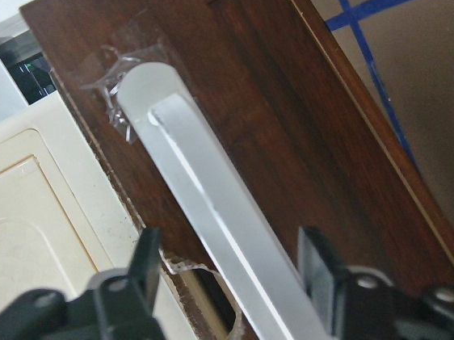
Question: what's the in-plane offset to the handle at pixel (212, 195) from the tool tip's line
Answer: left: 0.7 cm, up: 2.3 cm

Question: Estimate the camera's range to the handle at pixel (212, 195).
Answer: 14.2 cm

